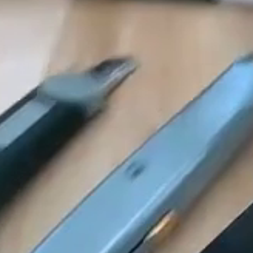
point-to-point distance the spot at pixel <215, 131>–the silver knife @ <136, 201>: 4.0 cm.
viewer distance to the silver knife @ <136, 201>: 18.7 cm.
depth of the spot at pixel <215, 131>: 19.5 cm.
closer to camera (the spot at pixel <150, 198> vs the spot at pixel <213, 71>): The spot at pixel <150, 198>.
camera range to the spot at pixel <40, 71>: 29.4 cm.
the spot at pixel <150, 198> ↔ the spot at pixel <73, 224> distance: 2.9 cm.
